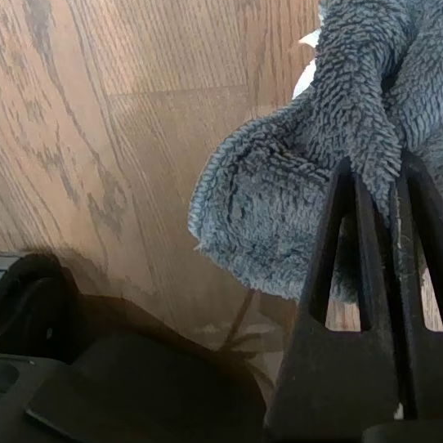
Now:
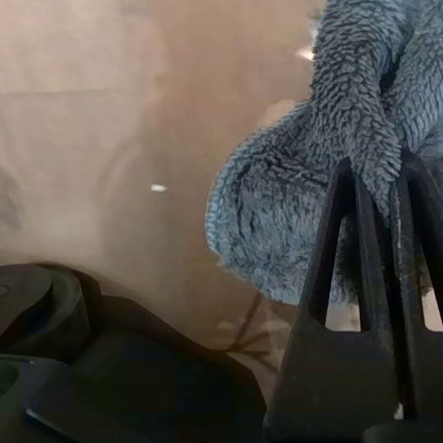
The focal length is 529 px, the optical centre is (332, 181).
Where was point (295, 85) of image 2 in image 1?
hidden
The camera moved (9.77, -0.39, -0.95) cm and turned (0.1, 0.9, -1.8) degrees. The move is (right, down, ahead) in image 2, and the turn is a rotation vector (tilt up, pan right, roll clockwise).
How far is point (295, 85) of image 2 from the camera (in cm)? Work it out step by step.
Same point in image 1: hidden, so can't triangulate
Estimated depth ≈ 46.1 cm
